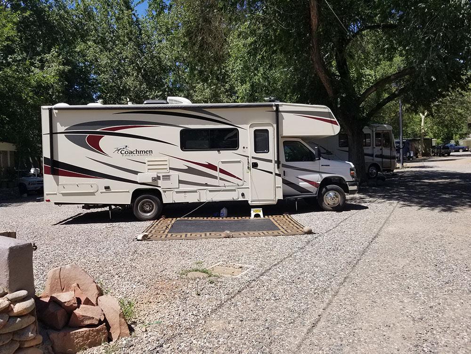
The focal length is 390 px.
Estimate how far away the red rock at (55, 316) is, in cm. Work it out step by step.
Edge pixels: (42, 306), (63, 327)
True size ≈ 28.6 cm
Size in pixels = √((63 - 42)² + (327 - 306)²) = 30 px
Distance = focal length × true size / size in pixels = 390 × 28.6 / 30 = 371.8 cm
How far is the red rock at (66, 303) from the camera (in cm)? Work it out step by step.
Edge pixels: (51, 299), (76, 299)
True size ≈ 25.6 cm
Size in pixels = 76 - 51 = 25 px
Distance = focal length × true size / size in pixels = 390 × 25.6 / 25 = 399.4 cm
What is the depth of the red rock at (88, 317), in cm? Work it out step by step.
Edge pixels: (69, 318), (104, 316)
True size ≈ 34.0 cm
Size in pixels = √((104 - 69)² + (318 - 316)²) = 35 px
Distance = focal length × true size / size in pixels = 390 × 34.0 / 35 = 378.9 cm
